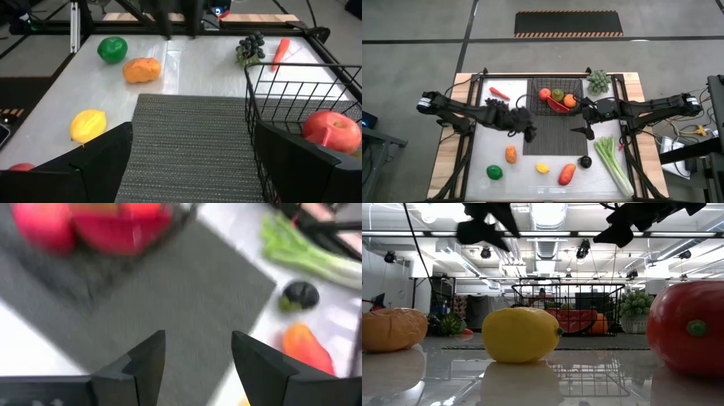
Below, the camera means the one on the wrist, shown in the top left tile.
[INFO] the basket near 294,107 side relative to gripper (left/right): Right.
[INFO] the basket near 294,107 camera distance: 35.9cm.
